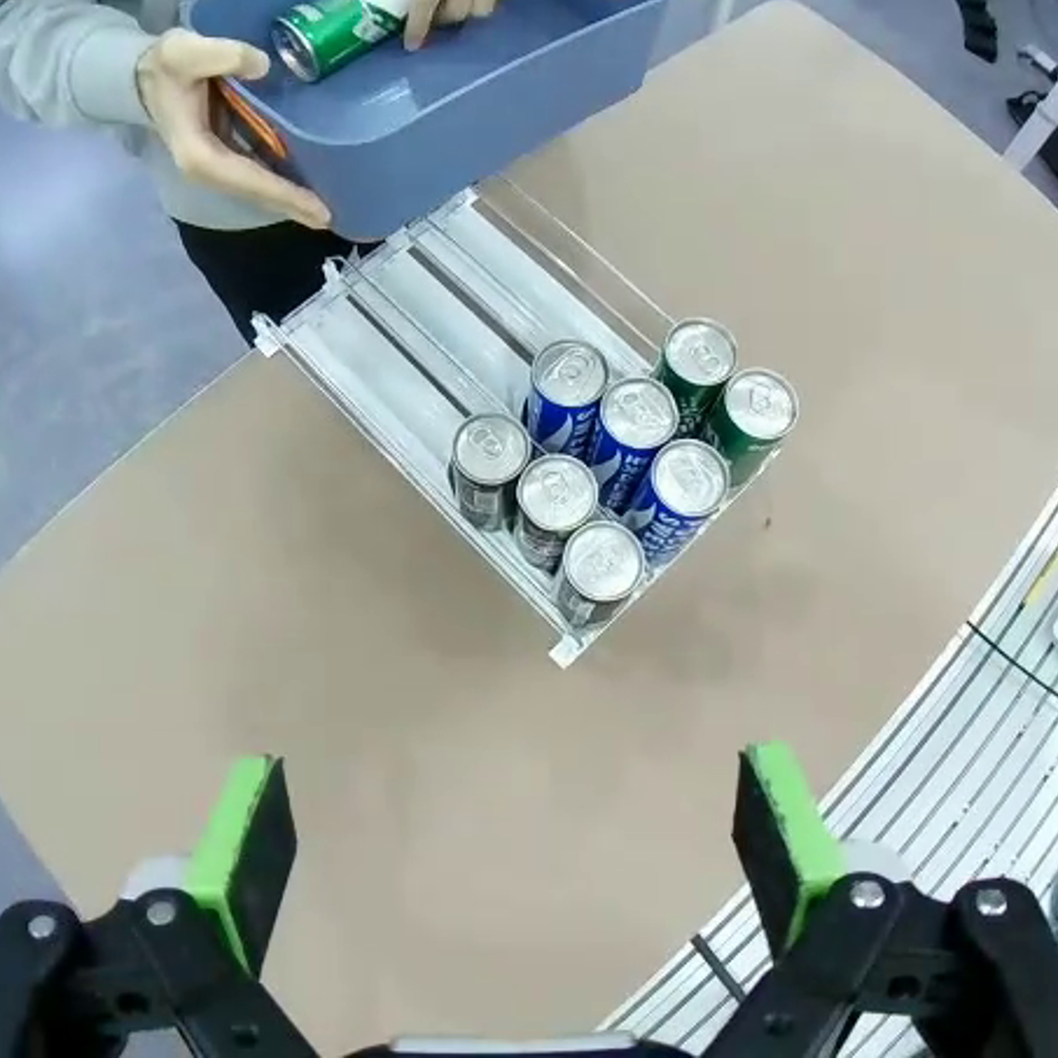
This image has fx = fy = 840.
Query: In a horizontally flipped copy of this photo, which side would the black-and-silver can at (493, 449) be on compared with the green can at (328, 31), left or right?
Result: left
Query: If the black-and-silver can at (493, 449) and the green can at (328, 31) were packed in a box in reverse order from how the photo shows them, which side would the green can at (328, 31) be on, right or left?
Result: right
